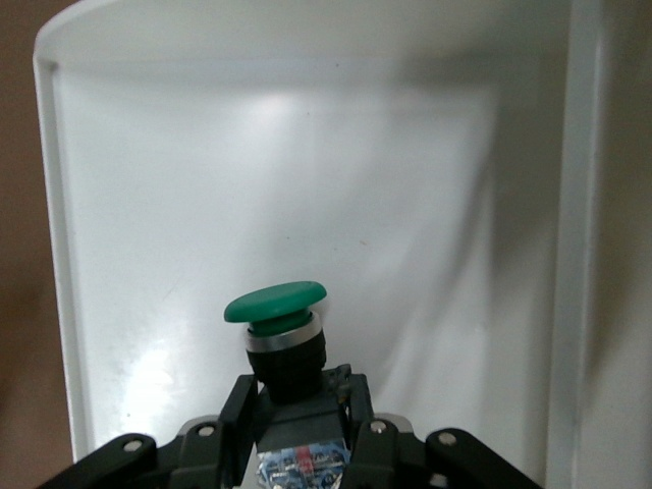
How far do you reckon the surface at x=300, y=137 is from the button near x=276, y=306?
roughly 7.0 centimeters
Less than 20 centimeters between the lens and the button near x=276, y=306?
yes
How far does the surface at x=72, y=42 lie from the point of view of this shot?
The surface at x=72, y=42 sits about 14.4 centimeters away.
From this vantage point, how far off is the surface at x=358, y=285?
I'd estimate 17.1 centimeters.
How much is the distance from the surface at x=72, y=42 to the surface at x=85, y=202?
roughly 6.1 centimeters
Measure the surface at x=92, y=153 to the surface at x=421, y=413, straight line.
Roughly 18.2 centimeters in a straight line.
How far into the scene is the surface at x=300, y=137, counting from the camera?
Approximately 16.1 centimeters.
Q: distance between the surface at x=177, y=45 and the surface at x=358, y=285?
It's about 11.9 centimeters.
